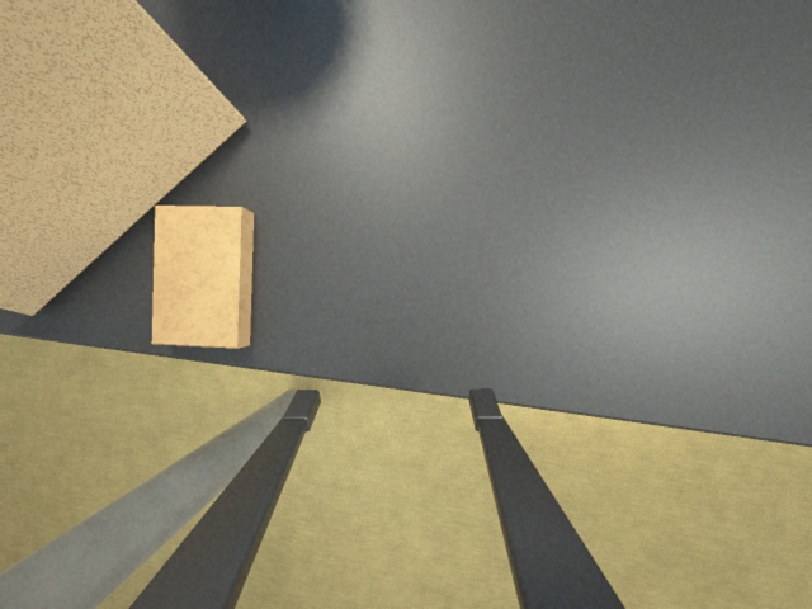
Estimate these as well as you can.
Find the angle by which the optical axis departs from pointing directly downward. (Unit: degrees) 4
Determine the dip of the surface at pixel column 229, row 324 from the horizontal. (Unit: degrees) 1
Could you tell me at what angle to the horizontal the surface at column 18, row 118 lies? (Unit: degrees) 60
